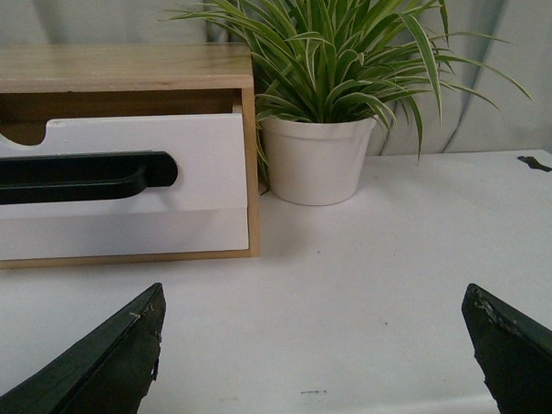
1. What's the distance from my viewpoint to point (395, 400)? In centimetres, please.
28.3
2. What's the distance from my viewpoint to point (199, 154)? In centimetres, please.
28.7
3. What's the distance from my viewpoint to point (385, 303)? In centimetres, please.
37.8
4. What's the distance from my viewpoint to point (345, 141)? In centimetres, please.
48.8
